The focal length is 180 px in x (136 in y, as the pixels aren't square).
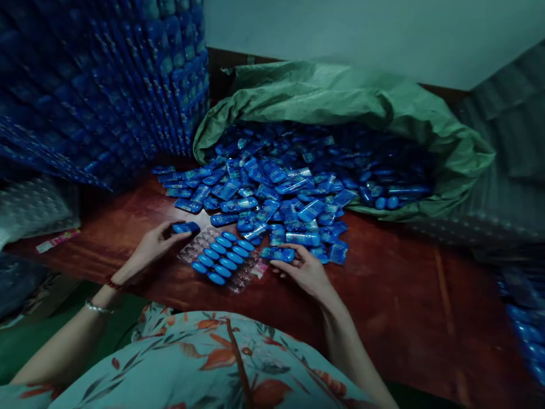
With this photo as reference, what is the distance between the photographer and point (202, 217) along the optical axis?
0.424 m

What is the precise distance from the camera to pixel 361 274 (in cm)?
47.9

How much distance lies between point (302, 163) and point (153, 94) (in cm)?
40.7

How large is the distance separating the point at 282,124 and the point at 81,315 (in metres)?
0.693

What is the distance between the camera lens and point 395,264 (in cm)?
52.0

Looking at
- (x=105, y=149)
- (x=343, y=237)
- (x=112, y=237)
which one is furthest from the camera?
(x=343, y=237)

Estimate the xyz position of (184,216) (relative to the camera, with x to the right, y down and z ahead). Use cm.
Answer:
(-22.0, 4.3, 41.3)

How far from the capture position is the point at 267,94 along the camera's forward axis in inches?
14.04

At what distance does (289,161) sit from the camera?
0.507 m

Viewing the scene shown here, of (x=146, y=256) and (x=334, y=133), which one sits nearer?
(x=146, y=256)

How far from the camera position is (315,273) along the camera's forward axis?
341 mm

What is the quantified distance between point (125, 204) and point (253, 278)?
1.315ft

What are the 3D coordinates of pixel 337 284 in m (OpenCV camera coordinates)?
(0.130, 0.231, 0.447)

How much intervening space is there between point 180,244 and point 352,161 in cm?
52.2

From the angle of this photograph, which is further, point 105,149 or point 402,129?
point 402,129

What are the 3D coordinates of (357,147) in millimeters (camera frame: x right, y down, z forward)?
(207, -196, 551)

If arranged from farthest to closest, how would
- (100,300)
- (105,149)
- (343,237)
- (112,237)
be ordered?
1. (343,237)
2. (112,237)
3. (105,149)
4. (100,300)

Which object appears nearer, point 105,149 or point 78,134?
point 78,134

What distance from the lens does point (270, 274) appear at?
0.414 m

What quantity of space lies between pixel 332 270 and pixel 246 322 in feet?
0.816

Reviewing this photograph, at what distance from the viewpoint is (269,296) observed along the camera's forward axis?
38.5 cm

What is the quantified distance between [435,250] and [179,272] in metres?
0.623

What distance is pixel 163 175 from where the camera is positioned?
0.439 m
